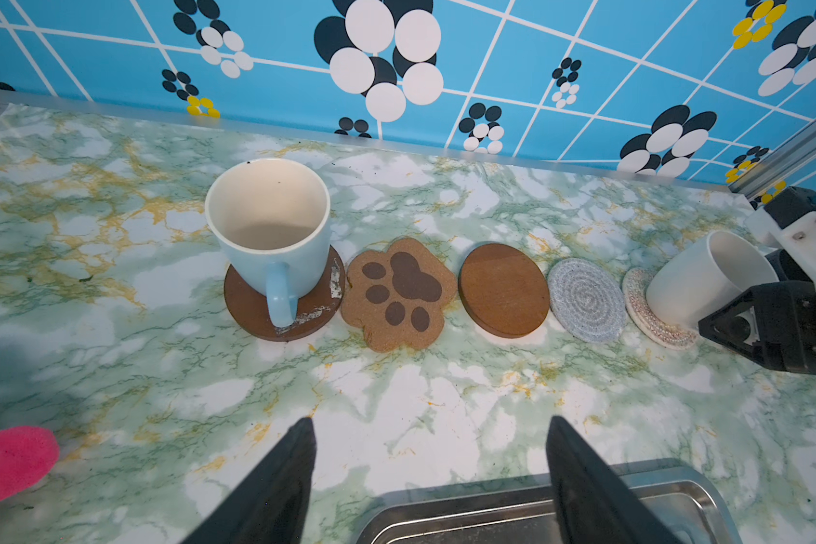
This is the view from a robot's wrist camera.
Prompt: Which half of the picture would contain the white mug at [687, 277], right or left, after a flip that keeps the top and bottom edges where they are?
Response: left

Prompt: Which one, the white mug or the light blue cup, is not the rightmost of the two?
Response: the light blue cup

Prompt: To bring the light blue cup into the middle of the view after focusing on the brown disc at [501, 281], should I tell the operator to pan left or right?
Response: left

